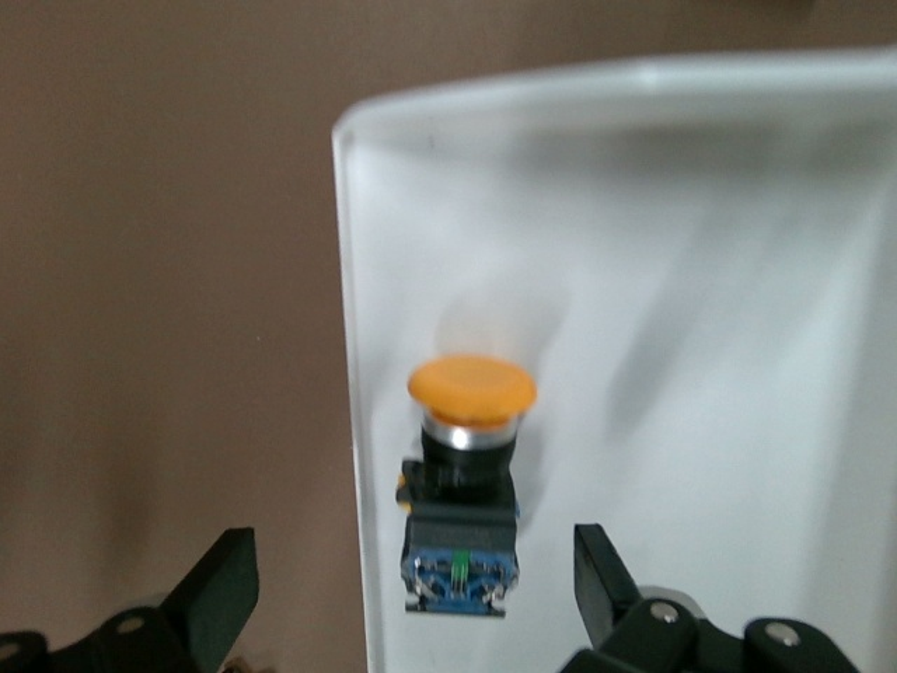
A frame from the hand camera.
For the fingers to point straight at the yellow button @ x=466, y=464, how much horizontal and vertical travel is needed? Correction is 15 mm right and 21 mm up.
